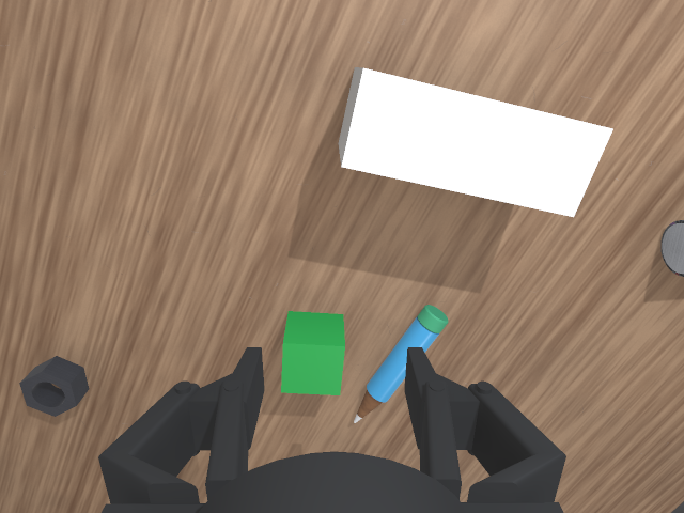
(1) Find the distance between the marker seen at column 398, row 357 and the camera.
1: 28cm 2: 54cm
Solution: 1
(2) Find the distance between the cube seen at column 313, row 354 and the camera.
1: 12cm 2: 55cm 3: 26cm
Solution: 3
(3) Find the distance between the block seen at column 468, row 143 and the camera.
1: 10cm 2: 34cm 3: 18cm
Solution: 3
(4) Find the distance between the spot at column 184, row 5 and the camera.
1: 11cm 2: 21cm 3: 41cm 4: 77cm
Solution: 2
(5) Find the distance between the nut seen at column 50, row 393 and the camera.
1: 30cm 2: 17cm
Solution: 1
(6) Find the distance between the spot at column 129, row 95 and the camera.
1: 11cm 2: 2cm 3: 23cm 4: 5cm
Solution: 3
